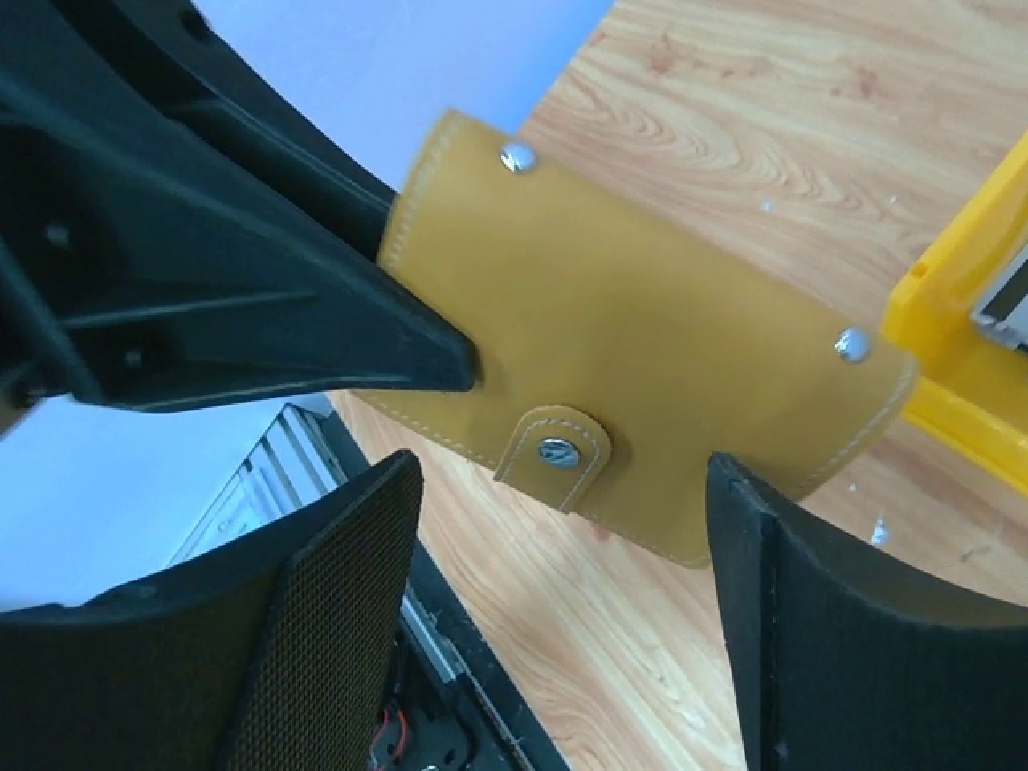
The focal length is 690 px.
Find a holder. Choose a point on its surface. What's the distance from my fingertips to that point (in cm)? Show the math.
Where the fingertips would meet: pixel (563, 472), depth ≈ 14.9 cm
Holder: pixel (640, 355), depth ≈ 14.0 cm
Forward = object depth - fingertip depth = 14.0 - 14.9 = -0.9 cm
Right of the fingertips ≈ 1.6 cm
Down from the fingertips ≈ -2.5 cm
Total distance = √(forward² + right² + down²) = √((-0.9)² + 1.6² + (-2.5)²) = 3.1 cm
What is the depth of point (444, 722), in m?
0.463
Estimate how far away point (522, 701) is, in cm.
45.1
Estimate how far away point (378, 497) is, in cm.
11.9
